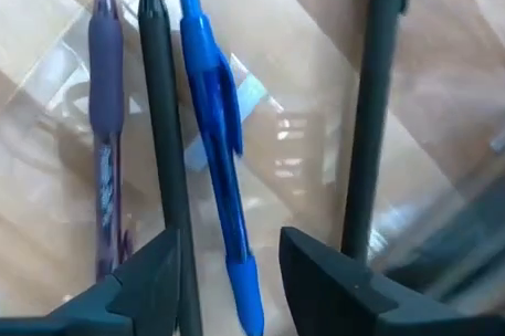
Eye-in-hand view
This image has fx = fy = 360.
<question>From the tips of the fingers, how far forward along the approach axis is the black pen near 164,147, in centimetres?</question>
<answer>2.5</answer>
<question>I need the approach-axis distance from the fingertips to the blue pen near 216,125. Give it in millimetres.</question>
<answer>27</answer>
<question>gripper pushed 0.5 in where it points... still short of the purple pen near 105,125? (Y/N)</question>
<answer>Y</answer>
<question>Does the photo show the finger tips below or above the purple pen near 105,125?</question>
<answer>below</answer>
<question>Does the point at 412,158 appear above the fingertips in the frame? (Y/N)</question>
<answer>Y</answer>
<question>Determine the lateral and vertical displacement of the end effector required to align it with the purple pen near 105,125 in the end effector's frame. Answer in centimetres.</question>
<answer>4.3 left; 3.1 up</answer>
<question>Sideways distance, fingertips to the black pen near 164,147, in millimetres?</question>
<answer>23 left</answer>
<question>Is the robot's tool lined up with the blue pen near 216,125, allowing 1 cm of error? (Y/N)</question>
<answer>N</answer>
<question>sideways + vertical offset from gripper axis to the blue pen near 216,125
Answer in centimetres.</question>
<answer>0.5 left; 3.0 up</answer>
